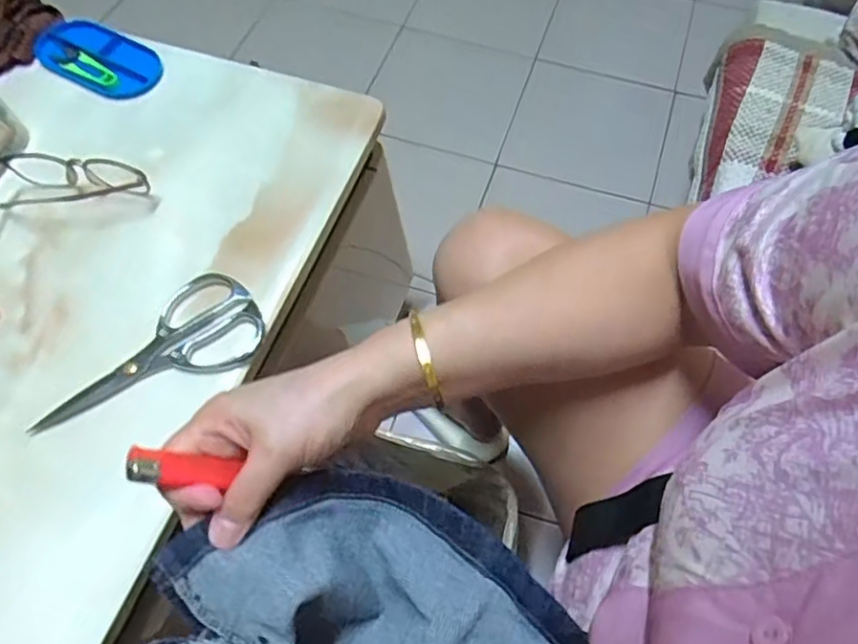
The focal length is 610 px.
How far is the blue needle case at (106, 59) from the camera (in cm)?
63.6
